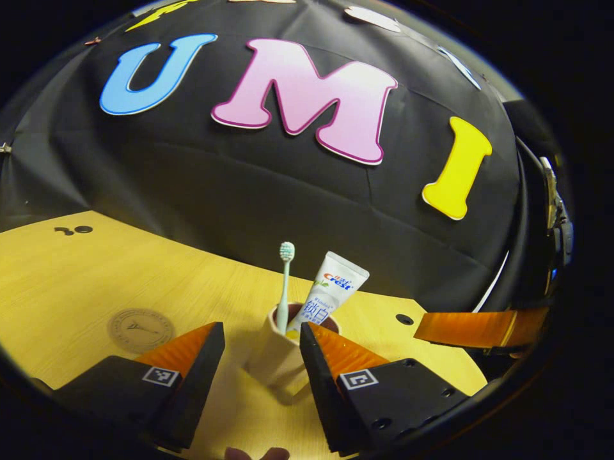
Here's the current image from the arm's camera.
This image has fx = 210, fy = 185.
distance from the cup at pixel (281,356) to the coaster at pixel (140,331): 193 millimetres
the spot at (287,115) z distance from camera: 346 millimetres
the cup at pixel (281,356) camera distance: 164 millimetres
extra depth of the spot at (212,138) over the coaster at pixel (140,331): 177 millimetres
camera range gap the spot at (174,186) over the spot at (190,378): 333 millimetres
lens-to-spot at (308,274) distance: 519 millimetres
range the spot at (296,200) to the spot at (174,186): 285 millimetres
